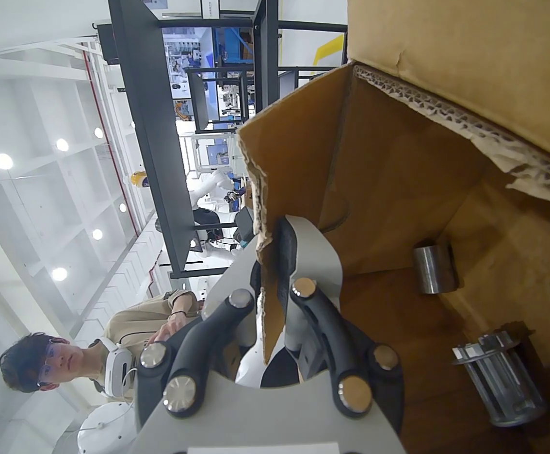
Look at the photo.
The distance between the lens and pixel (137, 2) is 55.3 cm.
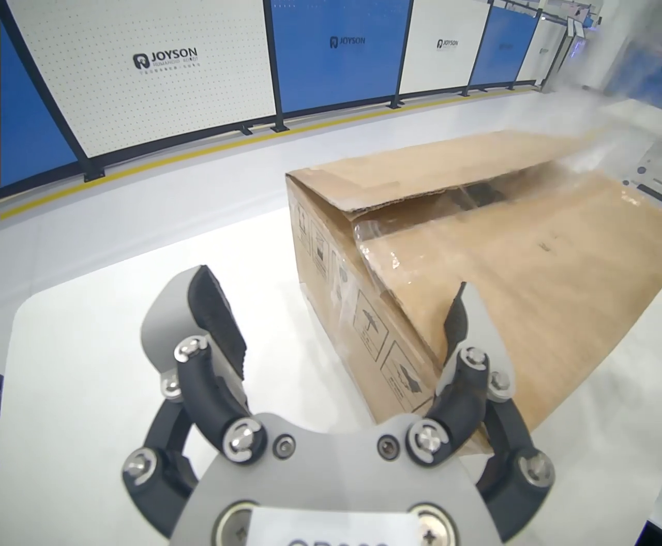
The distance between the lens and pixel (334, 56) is 211.2 cm.
